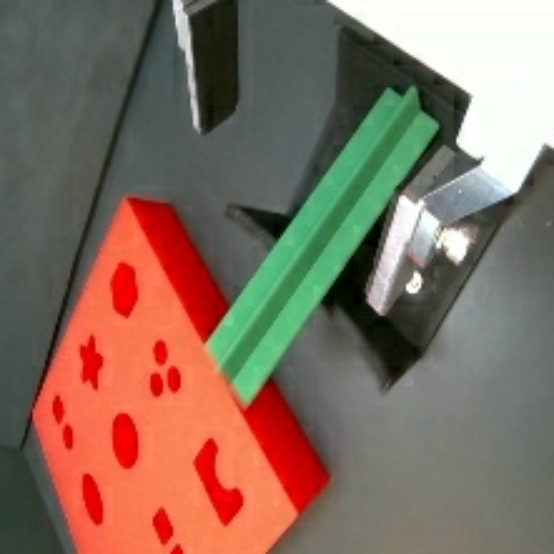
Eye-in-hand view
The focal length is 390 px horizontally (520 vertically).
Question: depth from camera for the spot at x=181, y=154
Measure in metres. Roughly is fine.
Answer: 0.36

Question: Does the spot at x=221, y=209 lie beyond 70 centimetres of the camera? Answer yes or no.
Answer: No

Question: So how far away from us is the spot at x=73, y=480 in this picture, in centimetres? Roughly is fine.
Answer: 37

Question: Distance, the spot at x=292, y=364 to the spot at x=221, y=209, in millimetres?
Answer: 115

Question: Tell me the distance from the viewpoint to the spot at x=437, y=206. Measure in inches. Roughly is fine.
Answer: 4

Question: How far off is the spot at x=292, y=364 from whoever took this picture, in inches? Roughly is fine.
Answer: 12

